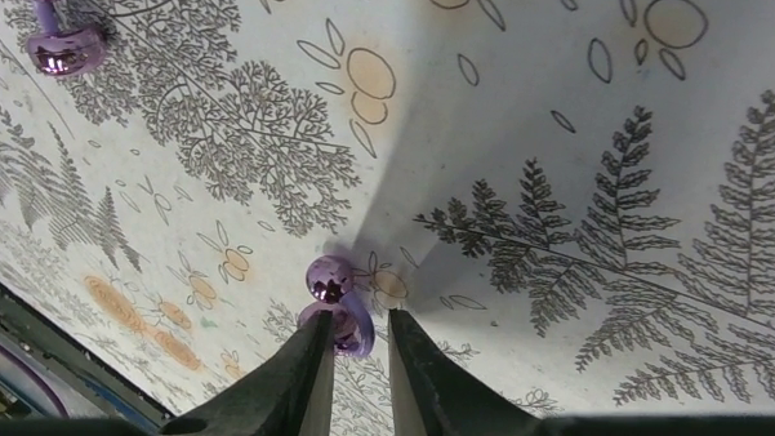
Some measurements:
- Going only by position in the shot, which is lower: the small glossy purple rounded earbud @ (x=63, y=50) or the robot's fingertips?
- the robot's fingertips
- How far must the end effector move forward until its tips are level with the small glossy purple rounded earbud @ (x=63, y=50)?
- ~4.1 centimeters
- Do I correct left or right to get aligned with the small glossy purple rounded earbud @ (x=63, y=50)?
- left
